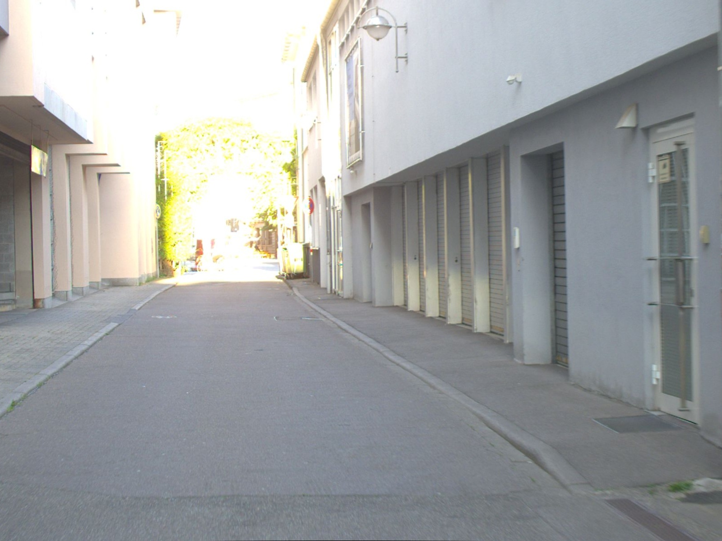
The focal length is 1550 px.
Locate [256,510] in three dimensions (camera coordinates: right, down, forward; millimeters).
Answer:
(-600, 1370, 8876)

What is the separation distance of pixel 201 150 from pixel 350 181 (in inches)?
1068

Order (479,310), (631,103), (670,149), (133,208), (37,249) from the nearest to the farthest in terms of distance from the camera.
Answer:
(670,149) < (631,103) < (479,310) < (37,249) < (133,208)

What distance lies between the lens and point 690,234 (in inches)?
439

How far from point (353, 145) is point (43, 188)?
34.1ft

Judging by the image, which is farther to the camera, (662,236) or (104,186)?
(104,186)

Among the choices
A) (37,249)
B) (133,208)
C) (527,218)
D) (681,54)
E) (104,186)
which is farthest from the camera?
(133,208)

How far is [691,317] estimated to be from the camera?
36.7ft

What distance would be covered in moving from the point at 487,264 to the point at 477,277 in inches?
106

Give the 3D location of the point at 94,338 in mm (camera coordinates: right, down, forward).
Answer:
(-4051, 1025, 23498)

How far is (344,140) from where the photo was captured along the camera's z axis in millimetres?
42977

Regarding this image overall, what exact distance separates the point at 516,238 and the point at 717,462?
10.2 m

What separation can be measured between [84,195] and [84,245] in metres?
4.22

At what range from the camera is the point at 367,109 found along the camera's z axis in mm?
35124

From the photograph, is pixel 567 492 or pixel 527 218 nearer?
pixel 567 492

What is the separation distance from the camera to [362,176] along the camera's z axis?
3767 cm

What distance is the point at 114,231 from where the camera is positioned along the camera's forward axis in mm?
47968

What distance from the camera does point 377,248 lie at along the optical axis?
120 ft

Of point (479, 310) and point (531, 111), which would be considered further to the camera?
point (479, 310)

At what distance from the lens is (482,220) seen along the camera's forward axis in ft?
83.9

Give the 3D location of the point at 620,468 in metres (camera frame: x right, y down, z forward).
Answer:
(1.69, 1.28, 10.10)

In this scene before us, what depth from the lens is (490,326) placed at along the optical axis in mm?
23066

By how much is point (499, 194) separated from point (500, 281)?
127 cm
